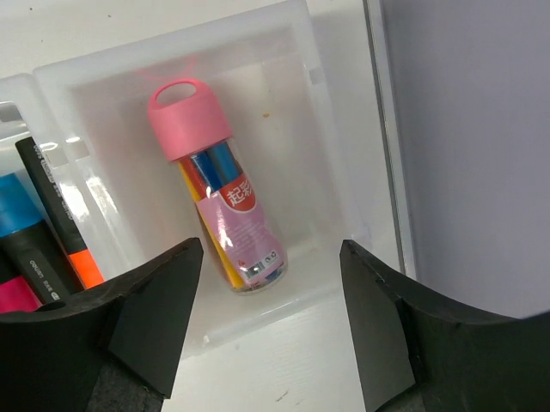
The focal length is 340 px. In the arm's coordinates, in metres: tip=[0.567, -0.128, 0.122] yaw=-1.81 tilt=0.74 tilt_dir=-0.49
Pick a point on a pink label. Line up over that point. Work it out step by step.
Pink label: pixel (223, 197)
Where the gripper would land: (254, 222)
Gap right in the picture ≈ -0.017 m
Gap up in the picture ≈ 0.016 m
Picture right, in the arm's axes = (cos(yaw), sin(yaw)) = (cos(-1.81), sin(-1.81)) = (-0.237, -0.972)
Picture up, in the arm's axes = (-sin(yaw), cos(yaw)) = (0.972, -0.237)
Move = gap right * picture right + gap up * picture up = -0.017 * (-0.237, -0.972) + 0.016 * (0.972, -0.237) = (0.020, 0.013) m
Target = tip + move = (0.567, -0.128) + (0.020, 0.013) = (0.587, -0.115) m
Length of the move = sqrt(0.020^2 + 0.013^2) = 0.024 m
Lined up to begin with (within 0.02 m)? 0.024 >= 0.02, so no
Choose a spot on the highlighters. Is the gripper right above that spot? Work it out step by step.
Highlighters: pixel (51, 215)
Where the gripper would land: (254, 222)
Gap right in the picture ≈ -0.119 m
Gap up in the picture ≈ 0.004 m
Picture right, in the arm's axes = (cos(yaw), sin(yaw)) = (cos(-1.81), sin(-1.81)) = (-0.237, -0.972)
Picture up, in the arm's axes = (-sin(yaw), cos(yaw)) = (0.972, -0.237)
Move = gap right * picture right + gap up * picture up = -0.119 * (-0.237, -0.972) + 0.004 * (0.972, -0.237) = (0.032, 0.115) m
Target = tip + move = (0.567, -0.128) + (0.032, 0.115) = (0.599, -0.013) m
Length of the move = sqrt(0.032^2 + 0.115^2) = 0.119 m
Lined up (within 0.02 m)? 0.119 >= 0.02, so no
